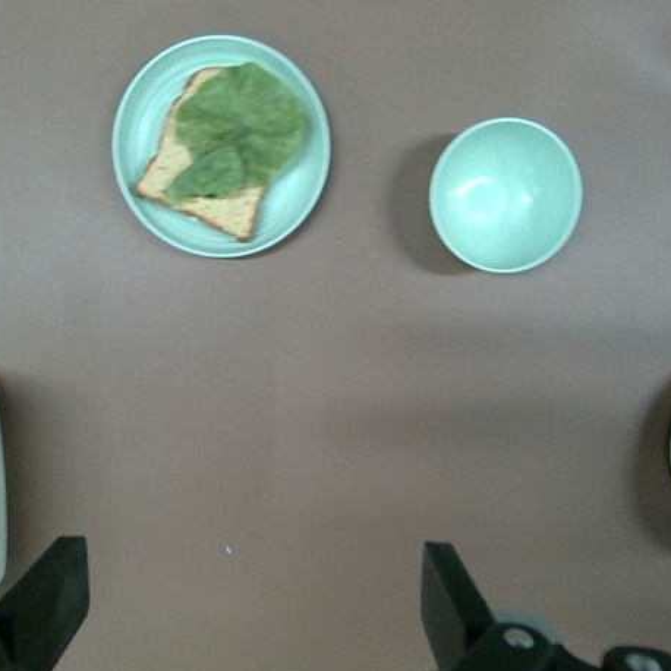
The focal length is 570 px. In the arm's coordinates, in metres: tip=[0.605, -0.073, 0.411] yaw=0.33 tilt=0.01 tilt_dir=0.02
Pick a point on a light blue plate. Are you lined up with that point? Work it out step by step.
Light blue plate: pixel (292, 197)
Going straight down, the gripper lands at: (276, 382)
Gap right in the picture ~ 0.018 m
Gap up in the picture ~ 0.180 m
Picture right, in the arm's axes = (cos(yaw), sin(yaw)) = (cos(0.33), sin(0.33)) = (0.946, 0.324)
Picture up, in the arm's axes = (-sin(yaw), cos(yaw)) = (-0.324, 0.946)
Move = gap right * picture right + gap up * picture up = 0.018 * (0.946, 0.324) + 0.180 * (-0.324, 0.946) = (-0.041, 0.176) m
Goal = tip + move = (0.605, -0.073) + (-0.041, 0.176) = (0.564, 0.103) m
Length of the move = sqrt((-0.041)**2 + 0.176**2) = 0.181 m
Lined up (within 0.02 m)? 0.181 >= 0.02, so no
